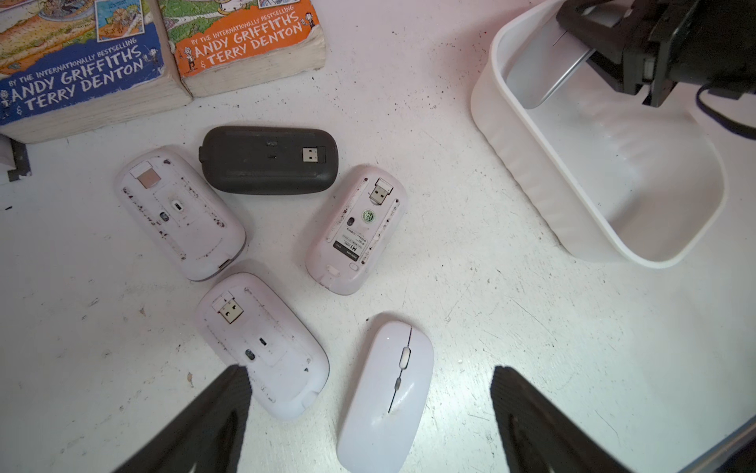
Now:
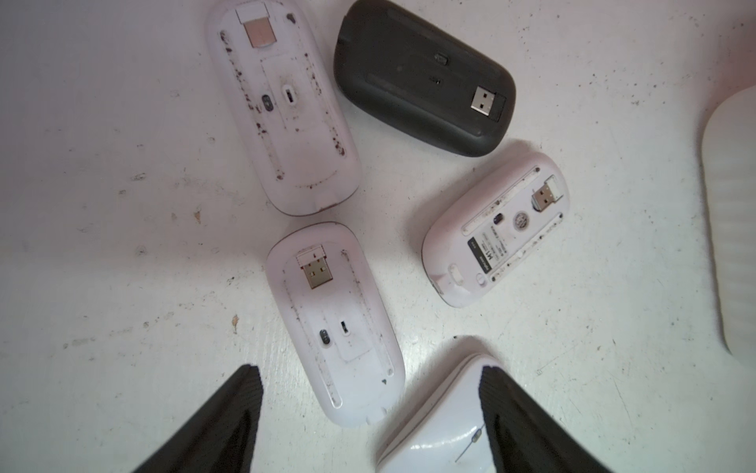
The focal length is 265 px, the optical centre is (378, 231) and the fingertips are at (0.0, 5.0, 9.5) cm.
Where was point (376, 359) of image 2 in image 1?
[294, 355]
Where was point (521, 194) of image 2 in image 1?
[360, 199]
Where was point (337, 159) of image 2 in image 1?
[220, 231]
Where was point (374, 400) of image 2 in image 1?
[303, 387]
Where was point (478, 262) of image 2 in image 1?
[347, 255]
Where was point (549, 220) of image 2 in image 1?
[389, 207]
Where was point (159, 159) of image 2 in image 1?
[105, 284]
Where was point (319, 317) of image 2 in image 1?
[241, 341]
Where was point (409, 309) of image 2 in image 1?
[322, 313]
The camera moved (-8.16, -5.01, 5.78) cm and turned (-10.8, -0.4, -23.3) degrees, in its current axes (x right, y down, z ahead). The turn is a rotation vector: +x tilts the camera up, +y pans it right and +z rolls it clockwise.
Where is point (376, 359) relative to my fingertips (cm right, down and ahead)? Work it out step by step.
Match in image 1: (294, 355)
Lens distortion: small
Without the rotation = (294, 355) rotated by (10.8, 0.4, 23.3) degrees = (270, 260)
Parallax in x = 270 - 376 = -106 px
Pixels from centre = 270 - 378 = -108 px
Depth = (focal length * move right - pixels from centre * move ahead) / parallax = (265 * (-8.16) - (-108) * 5.78) / (-106) = (-2162.4 - (-624.24)) / (-106) = -1538.16 / (-106) = 14.5 cm
Right of the camera ≈ -0.1 cm
Down from the camera ≈ 6.5 cm
From the fingertips = (right, down, depth) - fingertips = (-0.1, 6.5, 14.5) - (0.0, 5.0, 9.5) = (-0.1, 1.5, 5.0) cm
Would the fingertips close on that exact spot? no
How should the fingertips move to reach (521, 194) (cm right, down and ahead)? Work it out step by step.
Match in image 1: (360, 199)
Lens distortion: small
Without the rotation = (360, 199) rotated by (10.8, 0.4, 23.3) degrees = (386, 143)
Parallax in x = 386 - 521 = -135 px
Pixels from centre = 386 - 378 = 8 px
Depth = (focal length * move right - pixels from centre * move ahead) / parallax = (265 * (-8.16) - 8 * 5.78) / (-135) = (-2162.4 - 46.24) / (-135) = -2208.64 / (-135) = 16.4 cm
Right of the camera = (x - centre x) * depth / focal length = (521 - 378) * 16.4 / 265 = 8.8 cm
Down from the camera = (y - centre y) * depth / focal length = (194 - 231) * 16.4 / 265 = -2.3 cm
From the fingertips = (right, down, depth) - fingertips = (8.8, -2.3, 16.4) - (0.0, 5.0, 9.5) = (8.8, -7.3, 6.9) cm
Would the fingertips close on that exact spot? no
